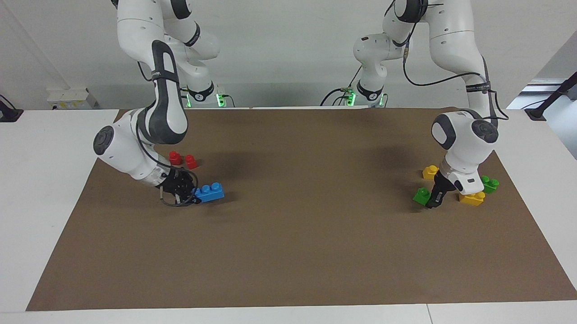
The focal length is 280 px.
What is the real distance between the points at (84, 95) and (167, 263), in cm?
161.7
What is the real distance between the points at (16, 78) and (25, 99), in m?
0.194
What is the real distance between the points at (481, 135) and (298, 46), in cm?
126.0
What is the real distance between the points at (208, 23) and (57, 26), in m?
0.822
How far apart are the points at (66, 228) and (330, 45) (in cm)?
156.8
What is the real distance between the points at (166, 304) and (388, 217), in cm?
73.7
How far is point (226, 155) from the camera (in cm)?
108.4
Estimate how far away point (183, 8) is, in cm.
79.7
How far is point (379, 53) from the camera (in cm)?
113.0
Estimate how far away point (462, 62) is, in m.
0.760
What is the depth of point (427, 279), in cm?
82.7
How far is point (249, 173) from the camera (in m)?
1.041
